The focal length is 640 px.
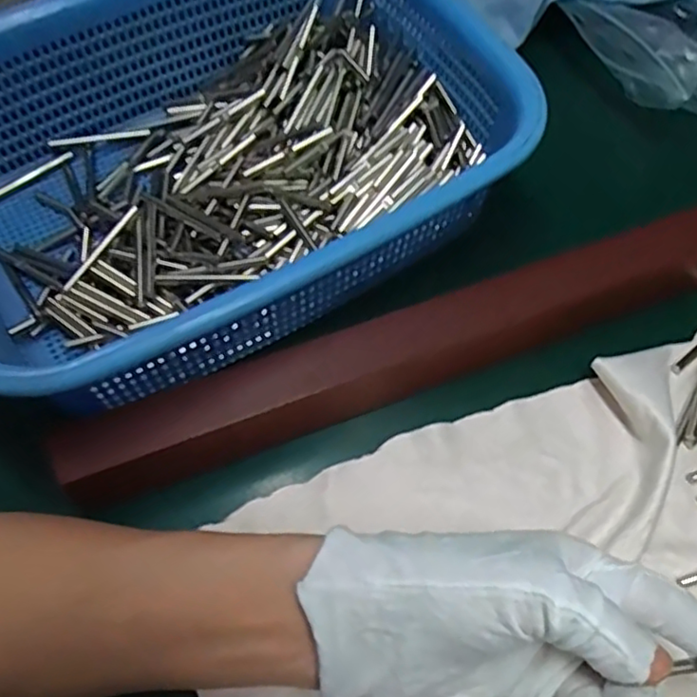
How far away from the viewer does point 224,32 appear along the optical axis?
15.33 inches

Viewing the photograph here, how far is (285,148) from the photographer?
365mm

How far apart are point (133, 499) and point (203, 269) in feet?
0.377

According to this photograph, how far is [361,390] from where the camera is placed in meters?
0.287

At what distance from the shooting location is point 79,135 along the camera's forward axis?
0.382 m

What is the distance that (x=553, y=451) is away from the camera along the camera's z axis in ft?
0.973

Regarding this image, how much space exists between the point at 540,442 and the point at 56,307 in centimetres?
23.9

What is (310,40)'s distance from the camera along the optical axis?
0.387 metres

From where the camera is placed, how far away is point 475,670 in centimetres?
19.4

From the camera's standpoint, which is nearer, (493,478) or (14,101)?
(493,478)

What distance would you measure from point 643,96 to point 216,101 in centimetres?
25.1

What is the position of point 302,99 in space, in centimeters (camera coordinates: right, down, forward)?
(-2.3, -13.4, 37.8)

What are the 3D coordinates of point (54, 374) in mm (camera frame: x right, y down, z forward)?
(-103, 11, 236)

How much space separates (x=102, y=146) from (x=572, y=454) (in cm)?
30.0

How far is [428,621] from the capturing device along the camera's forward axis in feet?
0.596

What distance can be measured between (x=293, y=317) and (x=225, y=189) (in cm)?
8.9

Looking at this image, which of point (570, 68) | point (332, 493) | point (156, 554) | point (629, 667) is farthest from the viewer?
point (570, 68)

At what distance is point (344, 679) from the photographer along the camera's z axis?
0.632ft

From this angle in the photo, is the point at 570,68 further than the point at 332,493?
Yes

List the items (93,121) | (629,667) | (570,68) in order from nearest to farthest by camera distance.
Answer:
(629,667)
(93,121)
(570,68)

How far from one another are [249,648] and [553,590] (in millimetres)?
100

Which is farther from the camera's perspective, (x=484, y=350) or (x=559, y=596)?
(x=484, y=350)

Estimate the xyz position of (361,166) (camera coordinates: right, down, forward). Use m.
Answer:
(0.008, -0.092, 0.352)
